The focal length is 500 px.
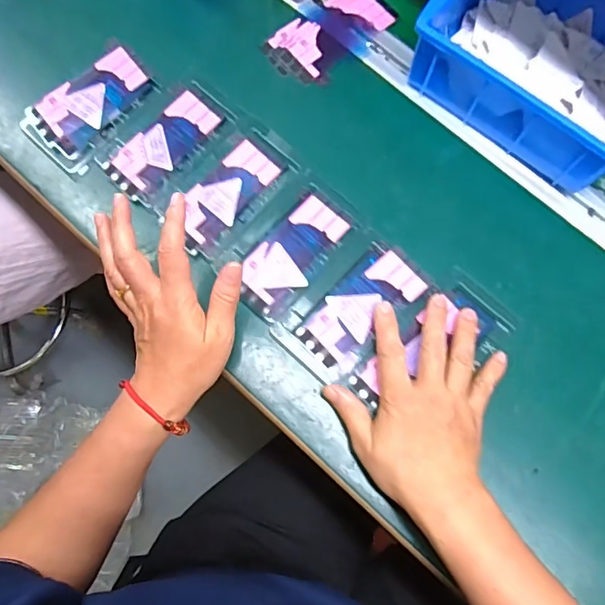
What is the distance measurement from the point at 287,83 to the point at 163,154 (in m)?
0.136

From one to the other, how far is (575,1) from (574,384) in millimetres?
329

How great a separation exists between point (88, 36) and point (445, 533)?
530 millimetres

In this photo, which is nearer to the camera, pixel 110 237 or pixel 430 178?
pixel 110 237

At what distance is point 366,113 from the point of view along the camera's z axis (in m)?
0.489

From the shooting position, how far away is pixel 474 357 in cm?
41.2

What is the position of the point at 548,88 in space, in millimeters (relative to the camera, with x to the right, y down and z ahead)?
(205, -177, 463)

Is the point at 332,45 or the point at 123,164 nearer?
the point at 123,164

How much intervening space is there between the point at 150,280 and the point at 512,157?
0.336 meters

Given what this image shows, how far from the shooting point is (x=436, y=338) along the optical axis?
40.1cm

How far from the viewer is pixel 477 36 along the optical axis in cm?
48.2

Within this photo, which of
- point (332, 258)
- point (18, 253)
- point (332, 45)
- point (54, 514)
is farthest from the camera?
point (18, 253)

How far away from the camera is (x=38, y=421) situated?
39.71 inches

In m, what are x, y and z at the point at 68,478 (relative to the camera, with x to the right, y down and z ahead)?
(-0.180, 0.135, 0.361)

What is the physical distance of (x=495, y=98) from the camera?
0.446 metres

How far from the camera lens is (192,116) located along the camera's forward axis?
0.472m

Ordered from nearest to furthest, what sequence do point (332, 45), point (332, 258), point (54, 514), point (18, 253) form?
point (54, 514) < point (332, 258) < point (332, 45) < point (18, 253)

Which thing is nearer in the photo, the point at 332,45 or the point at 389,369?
the point at 389,369

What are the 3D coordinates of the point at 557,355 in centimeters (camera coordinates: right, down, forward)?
(20.8, 4.6, 42.9)

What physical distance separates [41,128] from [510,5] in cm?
43.4

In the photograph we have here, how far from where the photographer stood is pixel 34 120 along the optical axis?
46.1cm

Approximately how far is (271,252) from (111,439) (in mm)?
201

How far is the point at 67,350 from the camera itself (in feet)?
3.667
